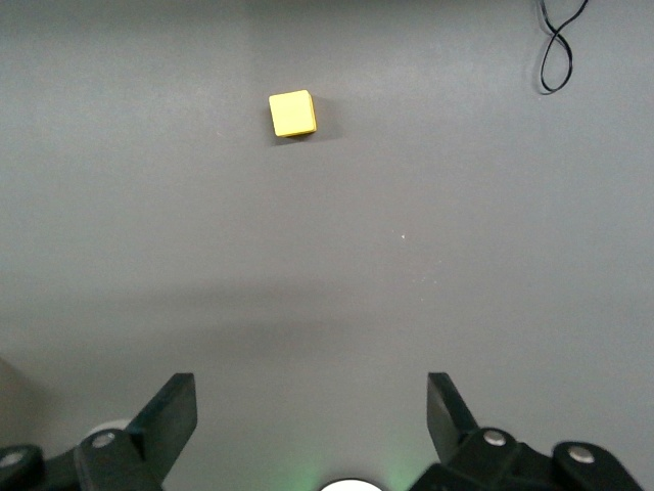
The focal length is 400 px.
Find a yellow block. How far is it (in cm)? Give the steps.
Position in the image: (293, 118)
Endpoints: (289, 93), (296, 134)
Size in the image = √((296 - 289)² + (134 - 93)²) = 42 px
Physical size ≈ 5.1 cm
Distance = focal length × physical size / size in the image = 400 × 5.1 / 42 = 48.6 cm
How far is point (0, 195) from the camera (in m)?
0.59
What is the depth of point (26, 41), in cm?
54.2
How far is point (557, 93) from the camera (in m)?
0.53
